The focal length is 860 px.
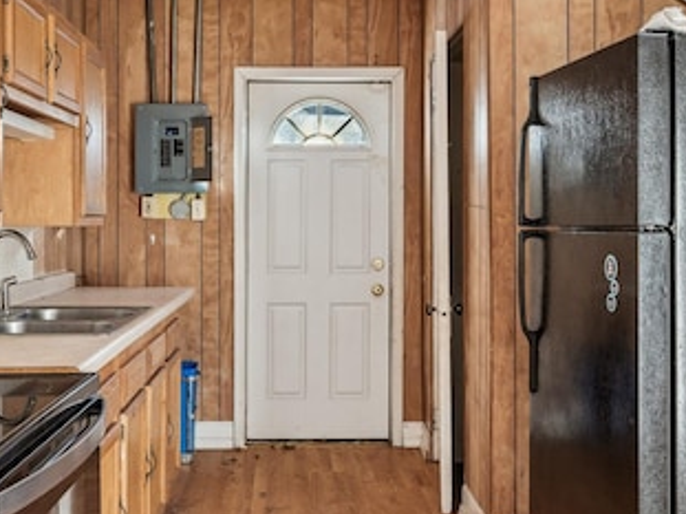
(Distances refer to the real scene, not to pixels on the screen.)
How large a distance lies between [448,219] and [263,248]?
1.46 meters

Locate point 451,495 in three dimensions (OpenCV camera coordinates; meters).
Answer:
(0.45, 1.01, 3.74)

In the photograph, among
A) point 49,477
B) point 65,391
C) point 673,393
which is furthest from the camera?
point 673,393

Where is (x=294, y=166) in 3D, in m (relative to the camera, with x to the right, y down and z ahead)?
(-0.28, -0.51, 4.84)

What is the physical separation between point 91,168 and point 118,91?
1361mm

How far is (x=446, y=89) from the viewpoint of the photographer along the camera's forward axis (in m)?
3.69

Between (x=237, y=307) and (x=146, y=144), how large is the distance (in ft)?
3.36

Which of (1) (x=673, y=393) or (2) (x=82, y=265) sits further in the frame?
(2) (x=82, y=265)

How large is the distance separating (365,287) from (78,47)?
2.25m

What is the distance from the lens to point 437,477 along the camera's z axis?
4261 millimetres

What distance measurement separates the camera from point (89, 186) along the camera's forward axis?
344 cm

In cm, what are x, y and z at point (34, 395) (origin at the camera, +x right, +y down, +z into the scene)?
(-61, 27, 167)

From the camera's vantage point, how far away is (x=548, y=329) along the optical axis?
2.69 meters

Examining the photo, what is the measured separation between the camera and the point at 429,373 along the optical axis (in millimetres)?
4752

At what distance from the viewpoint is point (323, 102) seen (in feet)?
15.9

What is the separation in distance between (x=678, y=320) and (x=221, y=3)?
3338mm

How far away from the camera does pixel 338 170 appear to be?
486 centimetres

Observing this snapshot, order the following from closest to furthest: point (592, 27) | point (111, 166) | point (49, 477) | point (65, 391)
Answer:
point (49, 477), point (65, 391), point (592, 27), point (111, 166)

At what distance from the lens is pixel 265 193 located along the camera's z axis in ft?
15.8

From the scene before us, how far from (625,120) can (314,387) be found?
121 inches

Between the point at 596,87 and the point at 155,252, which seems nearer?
the point at 596,87

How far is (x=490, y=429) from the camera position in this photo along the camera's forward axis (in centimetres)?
328

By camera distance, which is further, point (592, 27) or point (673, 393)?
point (592, 27)
